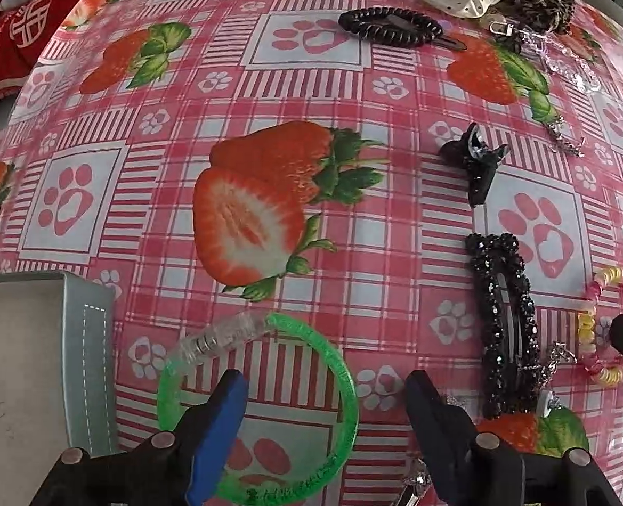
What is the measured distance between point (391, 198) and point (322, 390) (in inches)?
3.40

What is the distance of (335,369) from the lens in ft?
0.372

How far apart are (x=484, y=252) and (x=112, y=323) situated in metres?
0.167

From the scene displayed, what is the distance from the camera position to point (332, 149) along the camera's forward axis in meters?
0.149

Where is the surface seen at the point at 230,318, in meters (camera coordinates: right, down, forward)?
(-0.032, 0.025, 0.125)

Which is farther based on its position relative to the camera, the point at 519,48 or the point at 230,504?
the point at 519,48

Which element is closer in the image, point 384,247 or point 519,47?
point 384,247

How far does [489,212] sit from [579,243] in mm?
61

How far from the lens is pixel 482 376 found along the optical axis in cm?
11.6

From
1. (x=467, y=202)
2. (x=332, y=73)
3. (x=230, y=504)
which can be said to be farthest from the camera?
(x=332, y=73)

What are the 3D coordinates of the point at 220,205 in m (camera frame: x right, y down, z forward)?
(-0.041, -0.022, 0.143)

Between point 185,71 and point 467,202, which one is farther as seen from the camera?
point 185,71

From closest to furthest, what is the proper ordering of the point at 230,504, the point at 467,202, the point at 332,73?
the point at 230,504 < the point at 467,202 < the point at 332,73

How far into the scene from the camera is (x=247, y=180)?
14.6 cm

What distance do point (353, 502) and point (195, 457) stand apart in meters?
0.079

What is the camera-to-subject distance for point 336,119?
6.11 inches

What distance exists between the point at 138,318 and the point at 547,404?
7.28 inches

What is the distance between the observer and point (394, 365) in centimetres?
12.0

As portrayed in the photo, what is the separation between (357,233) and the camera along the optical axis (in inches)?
5.38

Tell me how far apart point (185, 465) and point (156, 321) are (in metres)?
0.079

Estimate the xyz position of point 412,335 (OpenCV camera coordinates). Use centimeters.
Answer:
(4.0, 3.2, 12.3)

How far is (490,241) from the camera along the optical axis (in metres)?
0.131

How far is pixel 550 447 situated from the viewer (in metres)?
0.104
